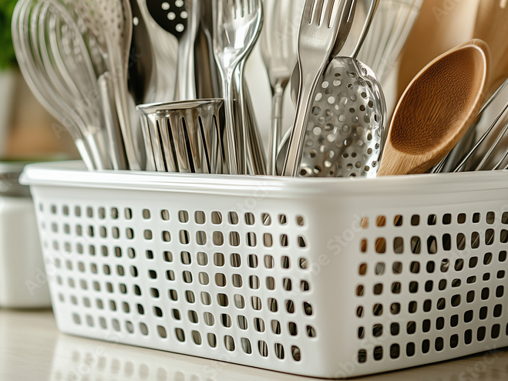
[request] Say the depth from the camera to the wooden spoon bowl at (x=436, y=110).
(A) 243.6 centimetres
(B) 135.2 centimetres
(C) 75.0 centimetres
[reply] C
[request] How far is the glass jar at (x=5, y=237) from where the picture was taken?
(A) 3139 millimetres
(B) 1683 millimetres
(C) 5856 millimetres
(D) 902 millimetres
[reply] D
